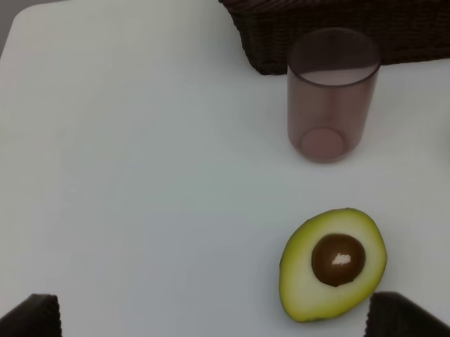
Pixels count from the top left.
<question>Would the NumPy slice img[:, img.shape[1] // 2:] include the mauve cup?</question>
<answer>yes</answer>
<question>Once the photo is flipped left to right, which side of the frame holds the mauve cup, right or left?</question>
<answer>left</answer>
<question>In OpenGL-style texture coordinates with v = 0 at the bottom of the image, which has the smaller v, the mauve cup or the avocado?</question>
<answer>the avocado</answer>
